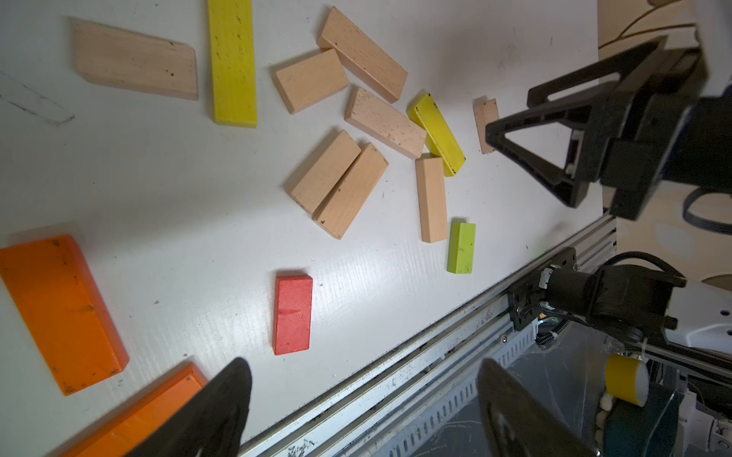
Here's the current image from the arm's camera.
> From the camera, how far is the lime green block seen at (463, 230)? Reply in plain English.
Around 311 millimeters.
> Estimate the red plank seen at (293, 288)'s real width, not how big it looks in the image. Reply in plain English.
29 millimeters or so.
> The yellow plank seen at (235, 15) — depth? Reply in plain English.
Maybe 182 millimeters.
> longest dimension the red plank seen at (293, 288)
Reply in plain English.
Approximately 61 millimeters.
